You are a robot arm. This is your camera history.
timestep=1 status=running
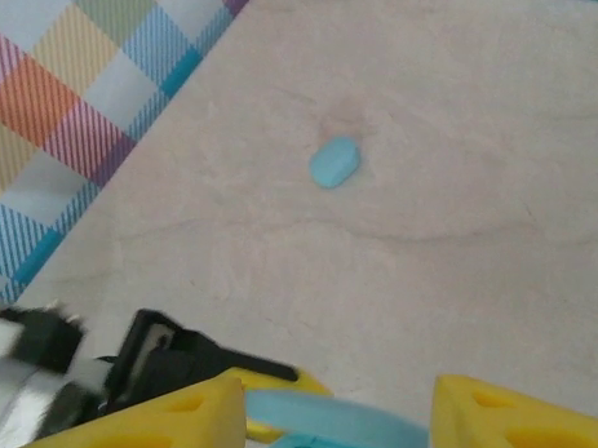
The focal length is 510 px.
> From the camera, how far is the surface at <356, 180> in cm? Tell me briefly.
Maybe 55.2 cm.
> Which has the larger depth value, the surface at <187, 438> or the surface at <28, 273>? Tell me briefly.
That would be the surface at <28, 273>.
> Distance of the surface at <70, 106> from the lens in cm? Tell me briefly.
It's 70.0 cm away.
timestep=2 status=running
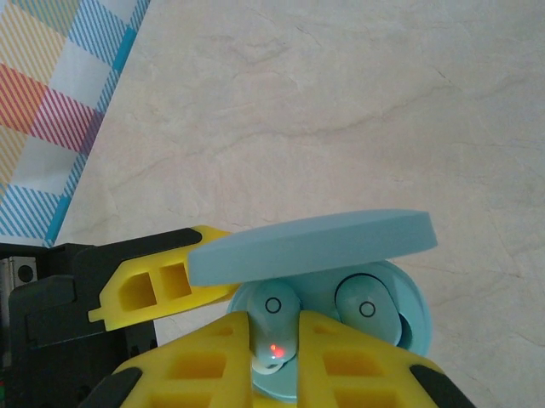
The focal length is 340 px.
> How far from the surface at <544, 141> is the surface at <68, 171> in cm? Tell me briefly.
Somewhere around 69.7 cm.
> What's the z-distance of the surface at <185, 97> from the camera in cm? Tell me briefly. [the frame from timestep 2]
49.9 cm, roughly.
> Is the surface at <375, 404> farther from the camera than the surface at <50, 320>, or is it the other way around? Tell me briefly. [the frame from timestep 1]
The surface at <375, 404> is deeper.
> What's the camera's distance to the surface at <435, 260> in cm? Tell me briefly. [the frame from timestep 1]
Roughly 47.7 cm.
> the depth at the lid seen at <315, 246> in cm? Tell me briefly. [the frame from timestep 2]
Roughly 6.4 cm.
